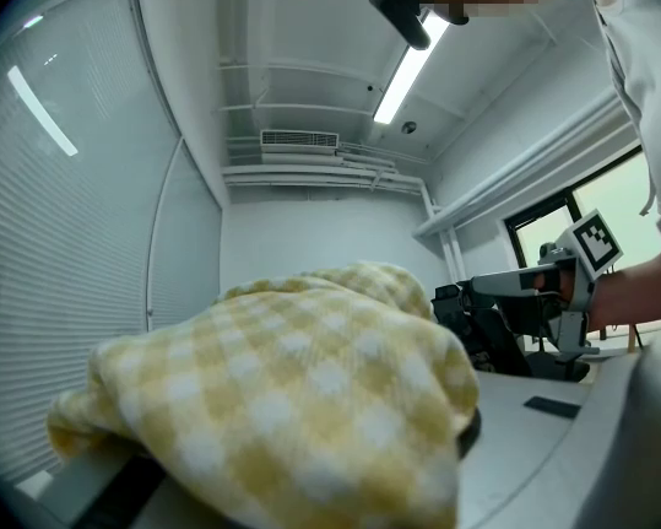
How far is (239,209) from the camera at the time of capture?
2.217 meters

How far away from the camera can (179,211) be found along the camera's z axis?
1.076 m

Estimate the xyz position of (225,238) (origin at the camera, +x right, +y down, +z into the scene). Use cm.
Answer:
(-119.2, -28.4, 195.7)

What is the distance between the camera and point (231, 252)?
2.029 m

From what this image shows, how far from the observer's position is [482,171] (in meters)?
1.692

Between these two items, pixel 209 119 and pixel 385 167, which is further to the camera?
pixel 385 167

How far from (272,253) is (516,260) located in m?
3.018

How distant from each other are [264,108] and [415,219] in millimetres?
2645

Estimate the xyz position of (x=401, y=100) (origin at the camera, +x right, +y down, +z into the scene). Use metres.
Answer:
(0.609, -1.486, 1.253)

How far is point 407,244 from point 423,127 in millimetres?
1763

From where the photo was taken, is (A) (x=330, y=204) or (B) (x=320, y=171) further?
(A) (x=330, y=204)

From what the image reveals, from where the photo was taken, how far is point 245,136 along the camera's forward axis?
206.8 centimetres

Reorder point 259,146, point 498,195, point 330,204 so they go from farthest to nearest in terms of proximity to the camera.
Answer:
point 330,204 → point 259,146 → point 498,195

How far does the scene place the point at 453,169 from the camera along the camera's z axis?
83.02 inches

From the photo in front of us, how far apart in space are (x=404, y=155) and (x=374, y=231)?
1226 mm

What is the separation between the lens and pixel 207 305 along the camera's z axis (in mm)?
1442

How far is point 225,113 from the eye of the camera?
5.393 feet
